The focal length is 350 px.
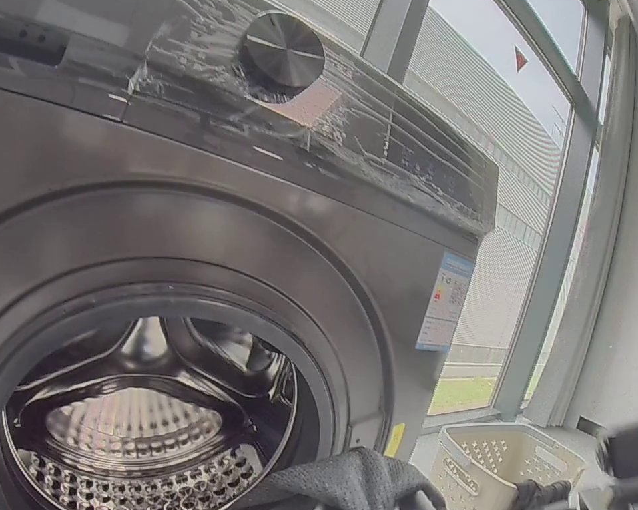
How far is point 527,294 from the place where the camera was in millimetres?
1795

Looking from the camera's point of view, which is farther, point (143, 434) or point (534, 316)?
point (534, 316)

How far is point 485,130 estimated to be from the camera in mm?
1338

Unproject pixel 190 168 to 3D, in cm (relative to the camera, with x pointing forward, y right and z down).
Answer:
(21.9, -8.3, -5.6)

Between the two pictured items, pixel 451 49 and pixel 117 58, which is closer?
pixel 117 58

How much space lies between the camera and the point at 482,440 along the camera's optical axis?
2.577ft

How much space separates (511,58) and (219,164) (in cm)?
171.8

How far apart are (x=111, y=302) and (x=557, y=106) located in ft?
7.397

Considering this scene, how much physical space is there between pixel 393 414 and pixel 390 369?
0.060m

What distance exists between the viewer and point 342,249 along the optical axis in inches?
11.29

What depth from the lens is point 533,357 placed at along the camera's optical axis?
5.555 feet

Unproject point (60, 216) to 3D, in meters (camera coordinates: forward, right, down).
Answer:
(0.189, -0.158, -0.026)

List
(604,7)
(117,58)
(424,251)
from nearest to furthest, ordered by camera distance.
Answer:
(117,58)
(424,251)
(604,7)

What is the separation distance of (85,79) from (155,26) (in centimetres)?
5.1

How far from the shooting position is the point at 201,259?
0.796 ft

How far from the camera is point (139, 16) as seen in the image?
0.180 m

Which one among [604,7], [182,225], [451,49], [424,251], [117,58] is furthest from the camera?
[604,7]

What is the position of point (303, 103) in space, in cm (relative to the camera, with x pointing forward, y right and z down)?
(24.1, -1.2, -10.8)

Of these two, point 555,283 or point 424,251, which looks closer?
point 424,251

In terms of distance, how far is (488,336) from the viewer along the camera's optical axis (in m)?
1.663

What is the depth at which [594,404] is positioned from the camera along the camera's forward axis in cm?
164.7

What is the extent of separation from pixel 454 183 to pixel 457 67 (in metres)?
1.142

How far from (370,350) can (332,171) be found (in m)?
0.174
